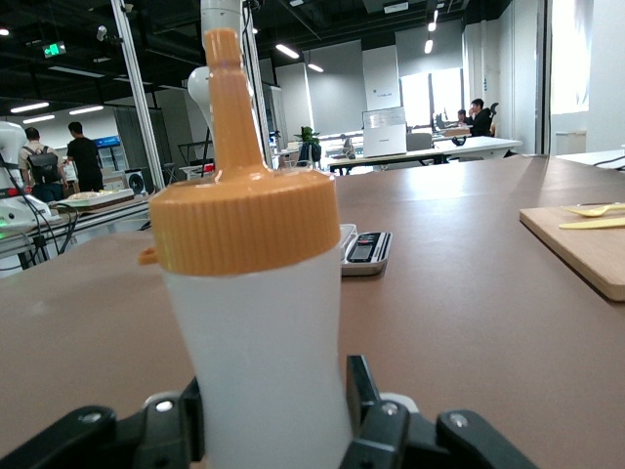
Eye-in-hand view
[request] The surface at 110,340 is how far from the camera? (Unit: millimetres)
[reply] 377 millimetres
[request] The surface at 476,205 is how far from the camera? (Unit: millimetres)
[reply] 761 millimetres
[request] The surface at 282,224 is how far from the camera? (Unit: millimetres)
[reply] 92 millimetres
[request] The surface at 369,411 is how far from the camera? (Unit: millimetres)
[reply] 114 millimetres
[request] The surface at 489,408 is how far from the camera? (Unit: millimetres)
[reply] 224 millimetres
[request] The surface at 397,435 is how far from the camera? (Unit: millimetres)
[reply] 102 millimetres
